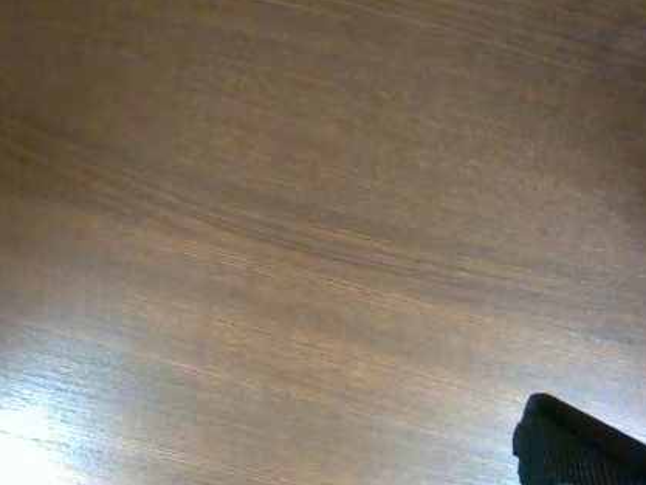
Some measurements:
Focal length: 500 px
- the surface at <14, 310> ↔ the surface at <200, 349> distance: 15.1 centimetres
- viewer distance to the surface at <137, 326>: 37.0 centimetres
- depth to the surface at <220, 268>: 36.5 centimetres
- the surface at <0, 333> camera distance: 37.2 centimetres
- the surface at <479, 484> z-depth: 38.3 centimetres
